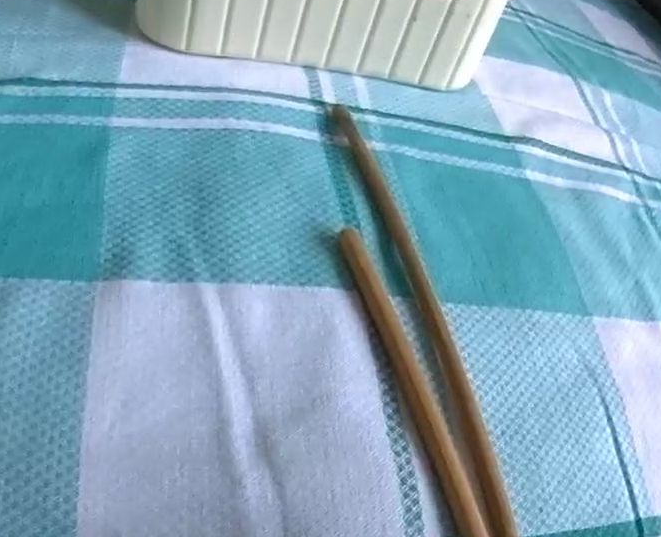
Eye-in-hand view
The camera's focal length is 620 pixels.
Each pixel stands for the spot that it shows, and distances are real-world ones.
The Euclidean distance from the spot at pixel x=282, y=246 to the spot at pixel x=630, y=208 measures 7 inches.
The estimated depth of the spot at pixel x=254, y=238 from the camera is 7 inches.
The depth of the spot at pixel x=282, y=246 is 7 inches.
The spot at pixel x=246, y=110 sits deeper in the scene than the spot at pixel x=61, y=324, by 3 inches.
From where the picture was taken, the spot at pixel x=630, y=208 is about 11 inches away.
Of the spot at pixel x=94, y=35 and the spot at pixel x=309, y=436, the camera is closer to the spot at pixel x=309, y=436.
